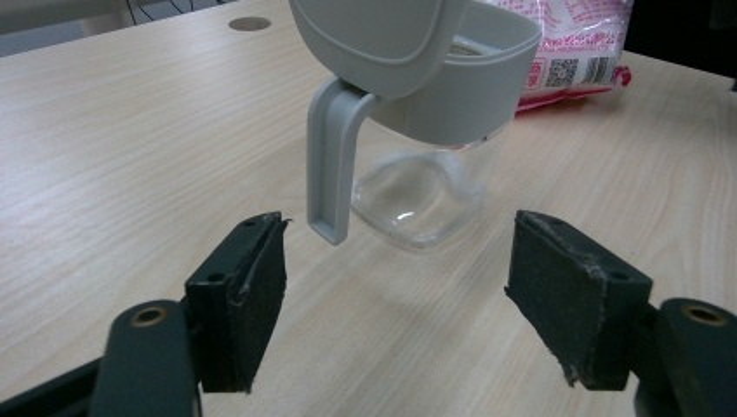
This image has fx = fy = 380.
the jar at <426, 164> camera range: 260 millimeters
Euclidean point <132, 18>–the jar at <426, 164>: 1697 millimeters
point <132, 18> compared to point <471, 318>, nearer: point <471, 318>
point <520, 383> observed depth: 157 millimeters
distance from camera to point <494, 296>: 187 millimeters
camera proximity point <670, 193> vs point <567, 350>: point <567, 350>
range to point <494, 277>: 195 millimeters
true distance point <494, 296> to point <471, 318>: 19 millimeters
